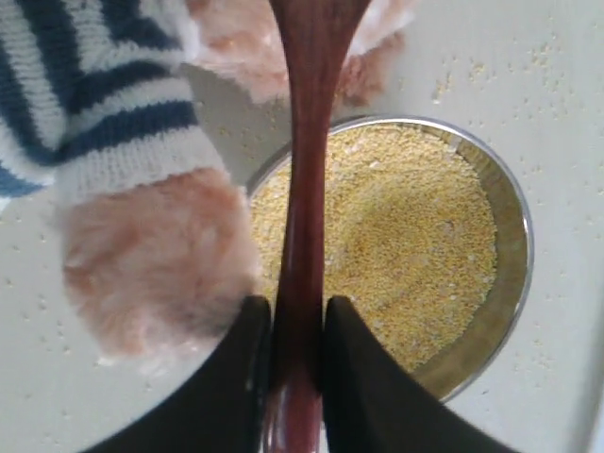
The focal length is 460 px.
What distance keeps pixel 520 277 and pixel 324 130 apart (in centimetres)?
14.6

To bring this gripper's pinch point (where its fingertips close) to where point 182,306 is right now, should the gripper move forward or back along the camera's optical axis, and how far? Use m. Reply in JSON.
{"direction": "back", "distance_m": 0.019}

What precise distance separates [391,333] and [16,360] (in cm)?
18.1

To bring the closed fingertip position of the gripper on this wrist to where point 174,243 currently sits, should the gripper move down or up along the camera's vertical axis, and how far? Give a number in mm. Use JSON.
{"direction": "up", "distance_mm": 24}

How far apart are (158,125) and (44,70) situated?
0.028 meters

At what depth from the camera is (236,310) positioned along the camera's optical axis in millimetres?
109

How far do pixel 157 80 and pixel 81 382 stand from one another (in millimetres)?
181

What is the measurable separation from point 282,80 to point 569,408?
0.307m

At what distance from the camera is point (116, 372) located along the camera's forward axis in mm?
239

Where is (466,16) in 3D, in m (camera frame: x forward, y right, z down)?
(0.238, 0.085, -0.096)

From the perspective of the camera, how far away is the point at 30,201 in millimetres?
213

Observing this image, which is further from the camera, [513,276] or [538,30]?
[538,30]

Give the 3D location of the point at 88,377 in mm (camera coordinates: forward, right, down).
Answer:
(237, -107, 87)

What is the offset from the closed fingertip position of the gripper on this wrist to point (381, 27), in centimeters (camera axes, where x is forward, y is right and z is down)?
(1.0, 2.3, -8.1)

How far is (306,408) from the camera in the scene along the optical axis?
0.100 meters

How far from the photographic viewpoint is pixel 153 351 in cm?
10.3

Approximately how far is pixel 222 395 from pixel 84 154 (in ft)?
0.230

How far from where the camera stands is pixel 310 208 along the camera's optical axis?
0.340 ft

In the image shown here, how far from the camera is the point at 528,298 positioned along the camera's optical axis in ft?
0.942

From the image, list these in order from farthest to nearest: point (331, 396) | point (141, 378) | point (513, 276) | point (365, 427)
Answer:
1. point (141, 378)
2. point (513, 276)
3. point (331, 396)
4. point (365, 427)

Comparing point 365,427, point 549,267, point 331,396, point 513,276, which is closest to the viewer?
point 365,427

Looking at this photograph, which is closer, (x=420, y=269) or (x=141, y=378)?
(x=420, y=269)

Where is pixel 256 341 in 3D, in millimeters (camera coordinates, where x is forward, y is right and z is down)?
(91, -9, 26)

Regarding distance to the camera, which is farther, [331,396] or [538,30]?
[538,30]

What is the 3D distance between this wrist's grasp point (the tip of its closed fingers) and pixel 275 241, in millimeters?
75

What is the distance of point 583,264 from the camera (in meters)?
0.291

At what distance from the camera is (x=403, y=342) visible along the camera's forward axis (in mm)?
223
